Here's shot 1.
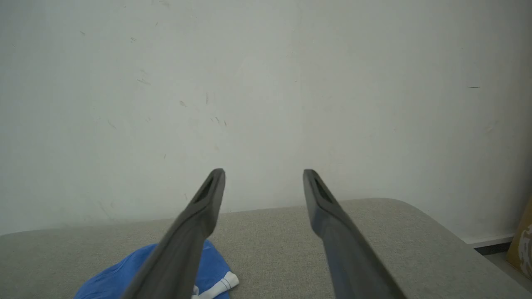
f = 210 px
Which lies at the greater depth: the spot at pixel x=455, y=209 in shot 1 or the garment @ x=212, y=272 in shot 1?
the spot at pixel x=455, y=209 in shot 1

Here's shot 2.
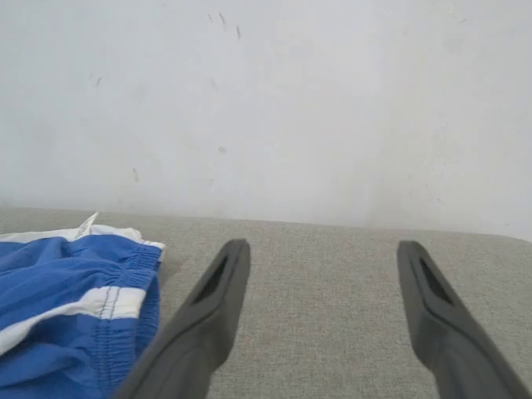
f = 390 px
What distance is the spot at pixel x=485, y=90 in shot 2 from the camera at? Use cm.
46.1 centimeters

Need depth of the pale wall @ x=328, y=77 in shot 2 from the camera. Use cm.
48.2 centimeters

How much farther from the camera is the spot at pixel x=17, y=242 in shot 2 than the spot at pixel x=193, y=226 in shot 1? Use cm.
32.1 centimeters

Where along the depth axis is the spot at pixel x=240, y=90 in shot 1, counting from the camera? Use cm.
49.6 centimeters

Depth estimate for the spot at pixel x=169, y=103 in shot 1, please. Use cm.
50.5 centimeters

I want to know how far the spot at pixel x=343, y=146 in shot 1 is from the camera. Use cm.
54.5 centimeters

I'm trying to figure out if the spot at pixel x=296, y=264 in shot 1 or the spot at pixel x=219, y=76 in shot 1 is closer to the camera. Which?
the spot at pixel x=296, y=264 in shot 1

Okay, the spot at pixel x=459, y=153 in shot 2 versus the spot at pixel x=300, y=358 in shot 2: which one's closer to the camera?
the spot at pixel x=300, y=358 in shot 2

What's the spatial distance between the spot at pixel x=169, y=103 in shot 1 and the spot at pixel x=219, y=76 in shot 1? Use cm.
14.4 centimeters

